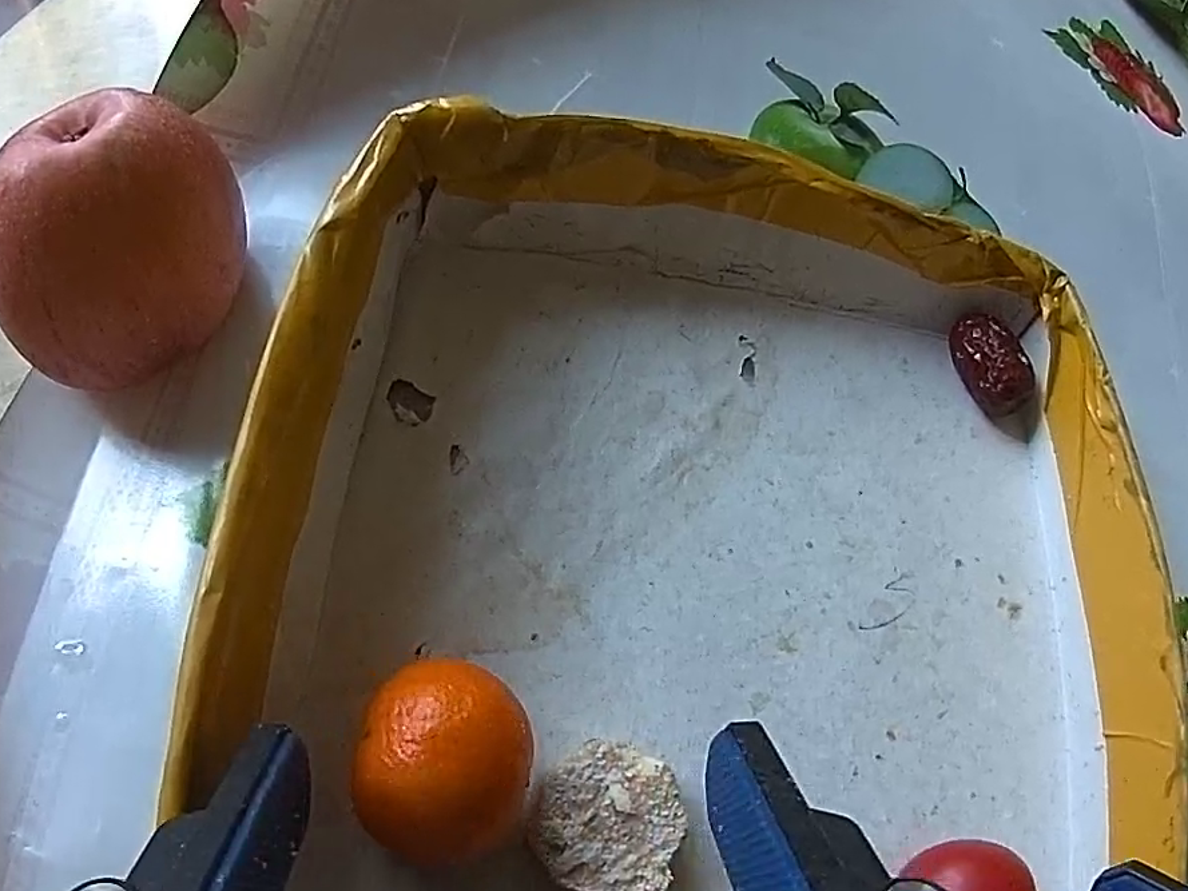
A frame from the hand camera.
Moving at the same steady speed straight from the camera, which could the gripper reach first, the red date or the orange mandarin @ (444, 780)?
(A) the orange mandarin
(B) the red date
(A)

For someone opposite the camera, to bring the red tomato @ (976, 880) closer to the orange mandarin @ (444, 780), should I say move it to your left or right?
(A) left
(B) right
(B)

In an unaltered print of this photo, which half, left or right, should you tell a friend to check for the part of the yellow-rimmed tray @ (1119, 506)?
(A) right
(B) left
(A)

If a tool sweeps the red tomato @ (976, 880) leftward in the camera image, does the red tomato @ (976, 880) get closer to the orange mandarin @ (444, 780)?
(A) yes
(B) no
(A)

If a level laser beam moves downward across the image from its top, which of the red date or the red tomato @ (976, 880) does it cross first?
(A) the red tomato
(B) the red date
(B)

